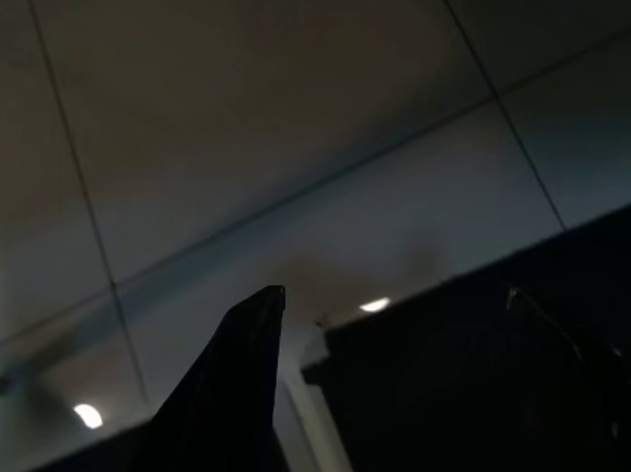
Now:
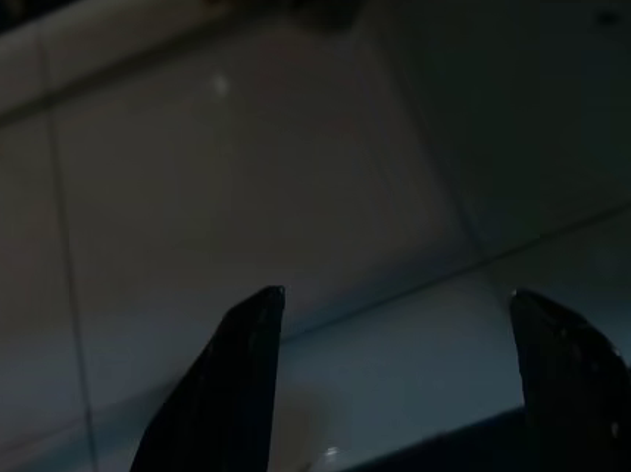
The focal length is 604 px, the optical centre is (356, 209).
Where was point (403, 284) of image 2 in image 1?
[411, 128]
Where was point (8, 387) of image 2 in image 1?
[35, 267]
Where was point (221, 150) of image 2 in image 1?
[207, 4]
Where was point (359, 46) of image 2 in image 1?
out of view
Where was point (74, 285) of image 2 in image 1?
[80, 163]
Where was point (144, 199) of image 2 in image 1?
[135, 66]
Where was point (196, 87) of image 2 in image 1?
out of view
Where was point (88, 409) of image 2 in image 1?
[113, 281]
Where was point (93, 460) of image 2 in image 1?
[124, 327]
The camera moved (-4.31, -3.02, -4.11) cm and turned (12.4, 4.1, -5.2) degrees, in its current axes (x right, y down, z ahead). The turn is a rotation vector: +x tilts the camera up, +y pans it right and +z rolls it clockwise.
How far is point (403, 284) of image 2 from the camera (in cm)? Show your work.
Match in image 1: (411, 128)
Lens distortion: small
Without the rotation = (411, 128) rotated by (-12.4, -4.1, 5.2) degrees = (368, 263)
Shift in x = 368 - 403 = -35 px
Pixels from centre = 368 - 356 = 12 px
Depth = (focal length · move right - pixels from centre · move ahead) / shift = (604 · (-4.31) - 12 · (-4.11)) / (-35) = (-2603.24 - (-49.32)) / (-35) = -2553.92 / (-35) = 73.0 cm
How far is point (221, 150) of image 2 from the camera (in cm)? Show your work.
Match in image 1: (207, 4)
Lens distortion: small
Without the rotation = (207, 4) rotated by (-12.4, -4.1, 5.2) degrees = (182, 125)
Shift in x = 182 - 221 = -39 px
Pixels from centre = 182 - 356 = -174 px
Depth = (focal length · move right - pixels from centre · move ahead) / shift = (604 · (-4.31) - (-174) · (-4.11)) / (-39) = (-2603.24 - 715.14) / (-39) = -3318.38 / (-39) = 85.1 cm
